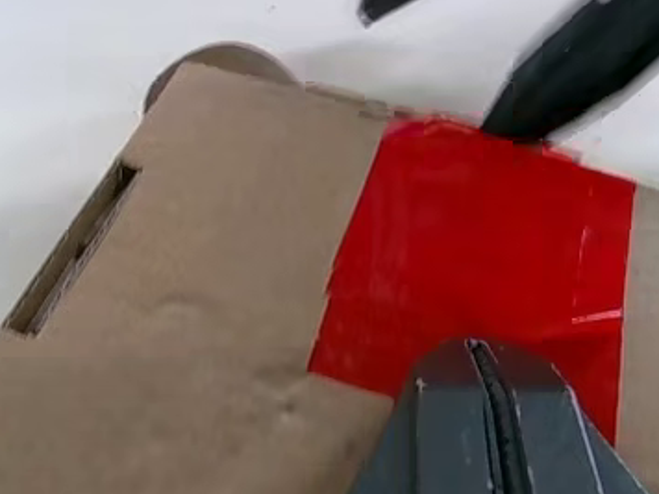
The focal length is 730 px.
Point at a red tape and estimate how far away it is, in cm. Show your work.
Location: (480, 247)
Endpoints: (340, 242), (625, 300)
Apparent span = sqrt((625 - 340)**2 + (300 - 242)**2) = 291 px
True span ~ 4.5 cm
Depth = focal length * true span / apparent span = 730 * 4.5 / 291 = 11.3 cm
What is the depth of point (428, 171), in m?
0.12
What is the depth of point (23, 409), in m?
0.09
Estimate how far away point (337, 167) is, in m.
0.12
